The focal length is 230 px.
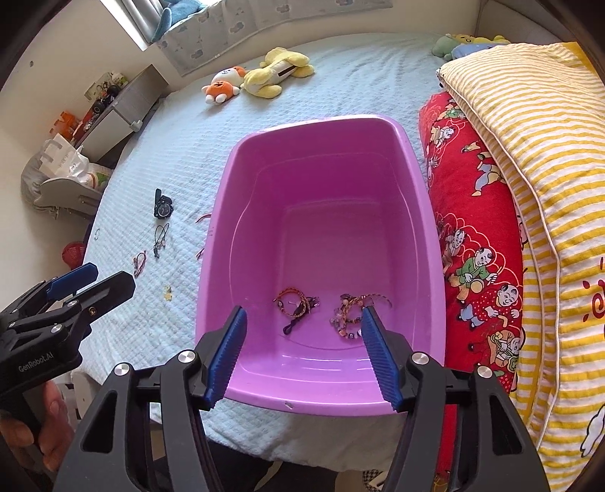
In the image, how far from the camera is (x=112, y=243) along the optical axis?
0.639 m

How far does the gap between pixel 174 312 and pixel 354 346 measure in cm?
39.6

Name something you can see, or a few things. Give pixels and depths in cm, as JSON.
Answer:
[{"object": "pink bin", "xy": [423, 197], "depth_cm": 21.7}]

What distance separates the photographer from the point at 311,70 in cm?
61.8

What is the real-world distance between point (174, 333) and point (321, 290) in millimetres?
349

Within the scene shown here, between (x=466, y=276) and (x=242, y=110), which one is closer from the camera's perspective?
(x=466, y=276)

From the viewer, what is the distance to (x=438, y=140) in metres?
0.273

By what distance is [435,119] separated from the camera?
282 mm

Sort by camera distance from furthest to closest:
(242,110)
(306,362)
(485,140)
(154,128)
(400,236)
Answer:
(154,128) > (242,110) > (306,362) > (400,236) > (485,140)

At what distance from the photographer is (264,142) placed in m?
0.321

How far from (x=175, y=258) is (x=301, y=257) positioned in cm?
32.6

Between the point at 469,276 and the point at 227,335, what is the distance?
22.4 cm

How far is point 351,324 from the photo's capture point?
1.205 feet

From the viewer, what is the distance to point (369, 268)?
0.391 metres

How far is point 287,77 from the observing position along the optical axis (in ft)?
2.153

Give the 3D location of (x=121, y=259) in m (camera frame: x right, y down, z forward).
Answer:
(-0.599, 0.004, 0.593)

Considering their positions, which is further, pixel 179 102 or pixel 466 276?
pixel 179 102

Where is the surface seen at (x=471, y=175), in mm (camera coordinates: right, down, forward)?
(196, -97, 208)
